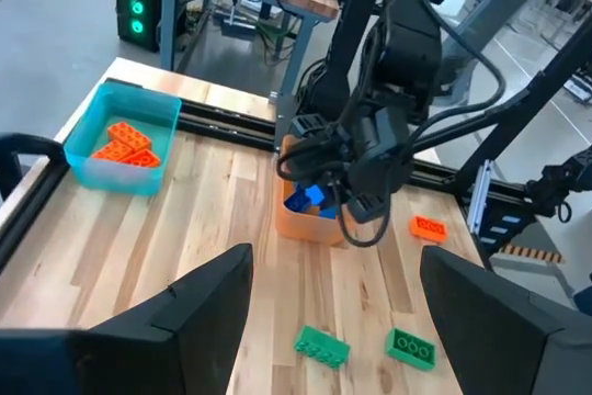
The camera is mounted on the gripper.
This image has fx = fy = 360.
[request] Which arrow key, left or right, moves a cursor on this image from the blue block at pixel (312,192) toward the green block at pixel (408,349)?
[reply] Right
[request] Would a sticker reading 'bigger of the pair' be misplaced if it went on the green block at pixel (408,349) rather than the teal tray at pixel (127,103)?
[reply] Yes
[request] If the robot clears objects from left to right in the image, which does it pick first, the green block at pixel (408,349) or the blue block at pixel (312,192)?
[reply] The blue block
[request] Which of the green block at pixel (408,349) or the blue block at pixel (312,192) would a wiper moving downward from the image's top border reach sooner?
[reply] The blue block
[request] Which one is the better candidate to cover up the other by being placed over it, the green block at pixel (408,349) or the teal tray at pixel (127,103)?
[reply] The teal tray
